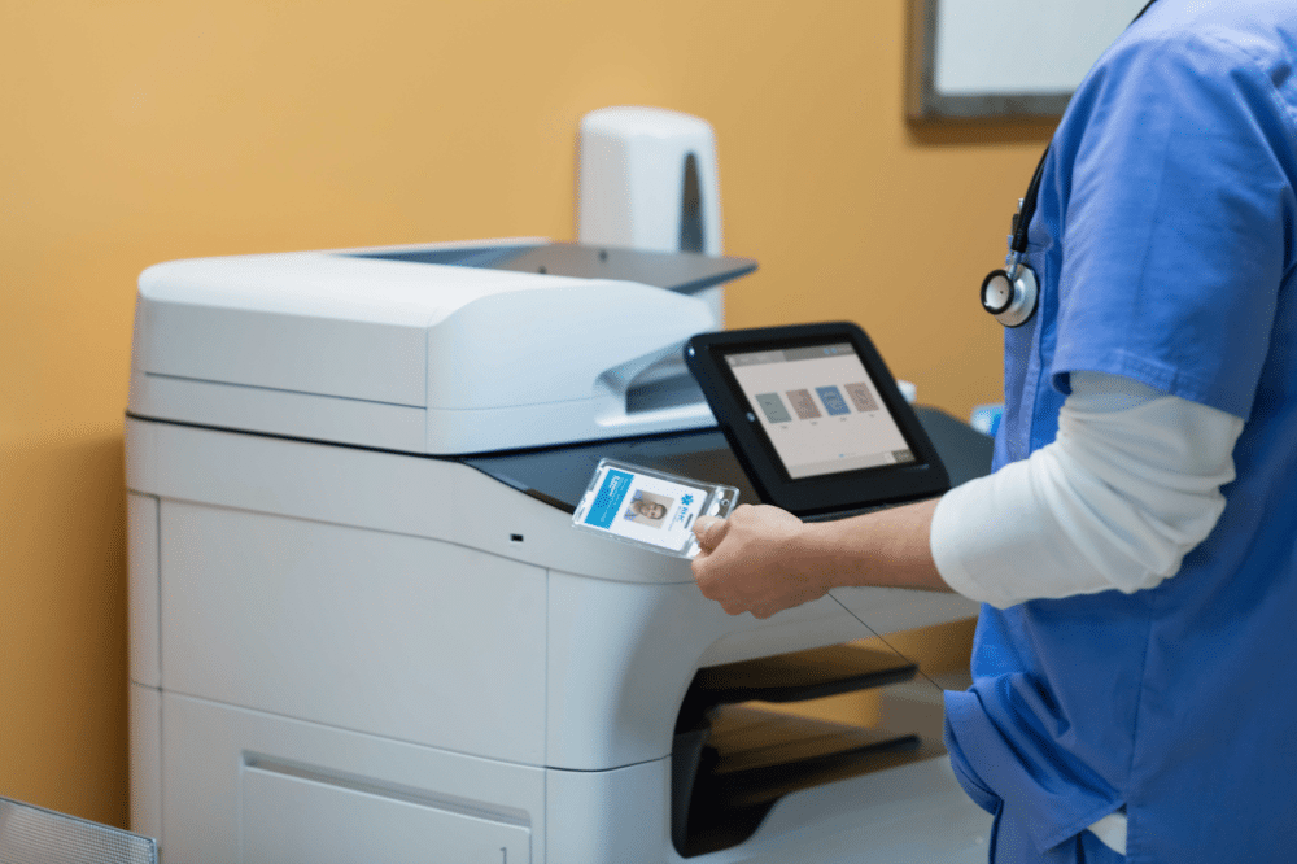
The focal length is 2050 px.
the id badge end-to-end length: 11 cm
the white undershirt sleeve real width: 13 cm
measured distance the id badge at <650, 507> to the printer scanner lid at <426, 343>: 22 cm
greater camera distance (the white undershirt sleeve, the printer scanner lid): the printer scanner lid
